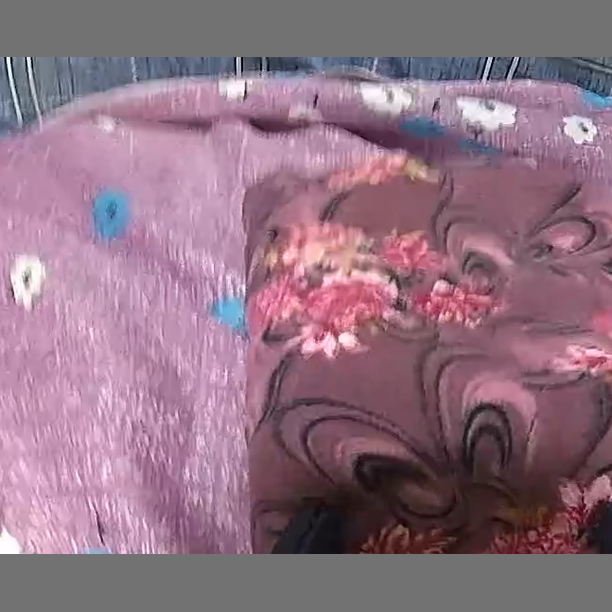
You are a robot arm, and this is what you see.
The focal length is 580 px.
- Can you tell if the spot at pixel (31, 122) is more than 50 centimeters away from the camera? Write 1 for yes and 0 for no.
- 0
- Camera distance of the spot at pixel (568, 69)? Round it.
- The spot at pixel (568, 69) lies at roughly 25 centimeters from the camera.
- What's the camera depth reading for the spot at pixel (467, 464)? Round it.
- The spot at pixel (467, 464) lies at roughly 11 centimeters from the camera.
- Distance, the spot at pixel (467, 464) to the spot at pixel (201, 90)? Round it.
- From the spot at pixel (467, 464) to the spot at pixel (201, 90) it is 19 centimeters.
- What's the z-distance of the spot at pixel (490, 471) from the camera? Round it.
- From the lens, the spot at pixel (490, 471) is about 10 centimeters away.
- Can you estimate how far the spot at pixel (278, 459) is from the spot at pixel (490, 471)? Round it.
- The spot at pixel (278, 459) lies at a distance from the spot at pixel (490, 471) of about 4 centimeters.
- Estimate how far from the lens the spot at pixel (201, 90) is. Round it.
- The spot at pixel (201, 90) sits 23 centimeters from the camera.
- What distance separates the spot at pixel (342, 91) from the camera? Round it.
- Measured from the camera, the spot at pixel (342, 91) is 22 centimeters away.
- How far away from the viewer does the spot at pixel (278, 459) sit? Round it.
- Seen from the camera, the spot at pixel (278, 459) lies at a depth of 12 centimeters.
